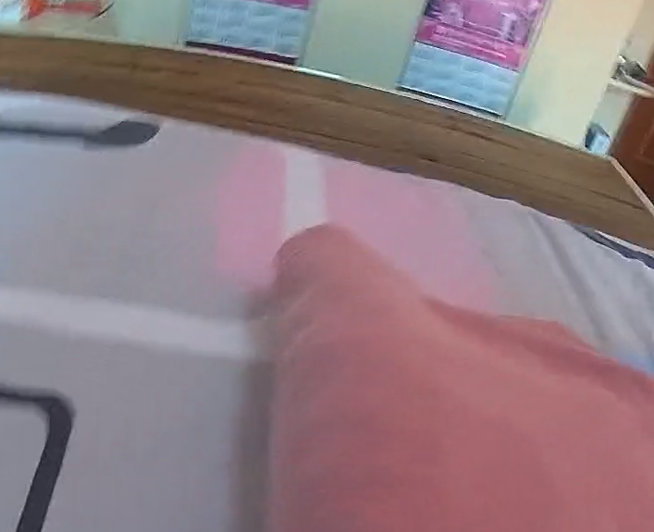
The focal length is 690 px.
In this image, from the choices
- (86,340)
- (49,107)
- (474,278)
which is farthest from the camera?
(49,107)

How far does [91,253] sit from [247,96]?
1451 millimetres

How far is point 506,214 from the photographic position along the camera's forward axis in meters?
0.481

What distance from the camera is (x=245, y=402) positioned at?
276mm

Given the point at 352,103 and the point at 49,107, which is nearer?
the point at 49,107

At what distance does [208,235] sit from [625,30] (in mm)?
2411

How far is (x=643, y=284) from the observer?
454 millimetres

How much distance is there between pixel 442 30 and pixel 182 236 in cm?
215.4

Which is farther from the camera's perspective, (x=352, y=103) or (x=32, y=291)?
(x=352, y=103)

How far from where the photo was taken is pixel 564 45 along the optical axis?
2339mm

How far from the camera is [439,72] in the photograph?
2.389 metres

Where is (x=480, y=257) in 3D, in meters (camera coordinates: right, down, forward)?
(0.093, -0.007, 0.421)

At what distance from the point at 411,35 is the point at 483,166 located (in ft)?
2.763

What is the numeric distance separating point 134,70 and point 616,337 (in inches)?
63.02

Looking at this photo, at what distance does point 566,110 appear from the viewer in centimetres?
248.1

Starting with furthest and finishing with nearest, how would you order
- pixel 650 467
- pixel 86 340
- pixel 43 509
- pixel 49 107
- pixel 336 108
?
pixel 336 108 > pixel 49 107 > pixel 86 340 > pixel 650 467 > pixel 43 509

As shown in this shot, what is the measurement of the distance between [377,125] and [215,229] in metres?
1.420

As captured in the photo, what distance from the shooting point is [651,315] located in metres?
0.422

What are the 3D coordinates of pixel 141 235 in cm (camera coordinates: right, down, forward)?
(-9.7, -1.8, 35.8)

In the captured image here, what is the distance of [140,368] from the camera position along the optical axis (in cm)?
27.7

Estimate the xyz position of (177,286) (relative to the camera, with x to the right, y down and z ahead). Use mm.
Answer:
(-71, 8, 329)

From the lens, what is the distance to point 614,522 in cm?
21.1
